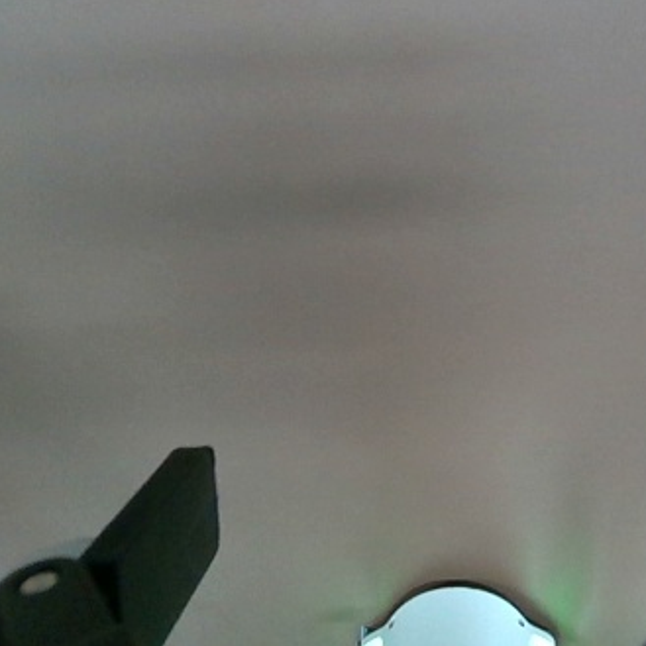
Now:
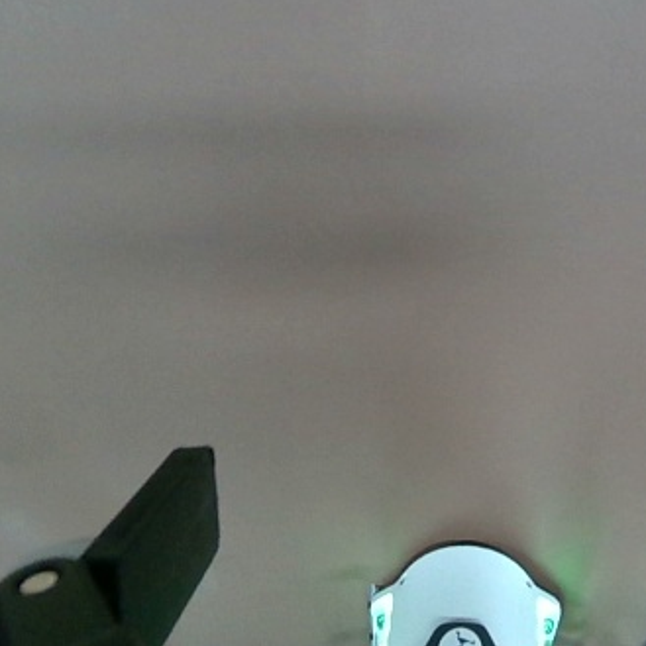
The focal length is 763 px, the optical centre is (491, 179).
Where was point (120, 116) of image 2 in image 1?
[65, 165]
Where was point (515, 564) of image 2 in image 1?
[507, 603]
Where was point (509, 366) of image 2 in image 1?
[493, 405]
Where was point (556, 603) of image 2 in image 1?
[550, 640]
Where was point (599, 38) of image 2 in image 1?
[575, 64]
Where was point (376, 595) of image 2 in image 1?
[365, 638]
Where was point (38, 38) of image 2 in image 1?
out of view
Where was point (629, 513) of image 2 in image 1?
[623, 545]
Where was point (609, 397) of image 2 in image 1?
[599, 432]
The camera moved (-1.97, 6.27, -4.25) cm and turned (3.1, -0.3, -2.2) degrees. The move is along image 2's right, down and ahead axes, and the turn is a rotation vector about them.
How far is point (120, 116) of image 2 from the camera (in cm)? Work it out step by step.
Same point in image 1: (65, 165)
Lens distortion: small
Without the rotation = (65, 165) rotated by (-3.1, 0.3, 2.2) degrees = (70, 190)
Shift in y = 190 − 116 = 74 px
Pixels from centre = 190 − 179 = 11 px
Depth = (focal length × move down − pixels from centre × move ahead) ÷ shift = (763 × 6.27 − 11 × (-4.25)) ÷ 74 = (4784.01 − (-46.75)) ÷ 74 = 4830.76 ÷ 74 = 65.3 cm
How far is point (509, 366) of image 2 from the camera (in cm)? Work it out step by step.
Same point in image 1: (493, 405)
Lens distortion: small
Without the rotation = (493, 405) rotated by (-3.1, 0.3, 2.2) degrees = (487, 451)
Shift in y = 451 − 366 = 85 px
Pixels from centre = 451 − 179 = 272 px
Depth = (focal length × move down − pixels from centre × move ahead) ÷ shift = (763 × 6.27 − 272 × (-4.25)) ÷ 85 = (4784.01 − (-1156)) ÷ 85 = 5940.01 ÷ 85 = 69.9 cm
